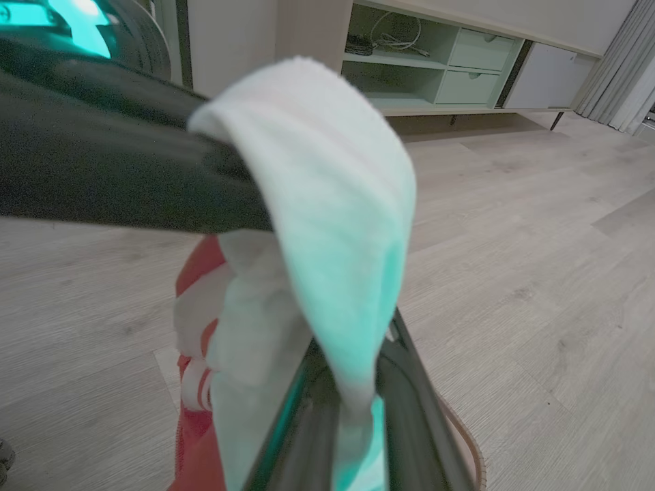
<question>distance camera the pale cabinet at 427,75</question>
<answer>57 inches</answer>
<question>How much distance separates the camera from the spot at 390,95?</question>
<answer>57 inches</answer>
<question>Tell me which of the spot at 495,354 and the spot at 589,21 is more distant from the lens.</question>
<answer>the spot at 589,21</answer>
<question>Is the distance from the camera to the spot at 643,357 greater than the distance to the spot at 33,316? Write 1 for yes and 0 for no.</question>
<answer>1</answer>
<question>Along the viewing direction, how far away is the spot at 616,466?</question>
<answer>23 inches</answer>
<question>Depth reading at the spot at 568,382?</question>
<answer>28 inches</answer>
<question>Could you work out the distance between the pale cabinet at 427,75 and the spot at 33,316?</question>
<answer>60 inches</answer>
